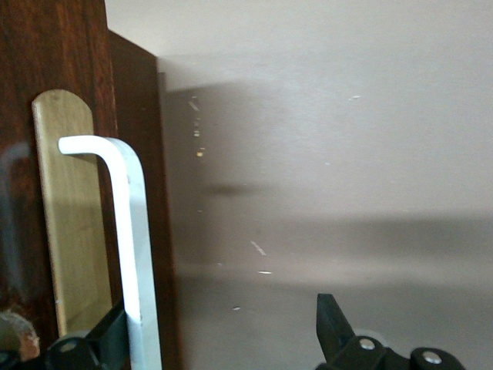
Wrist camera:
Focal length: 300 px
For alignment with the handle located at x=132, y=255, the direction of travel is left.
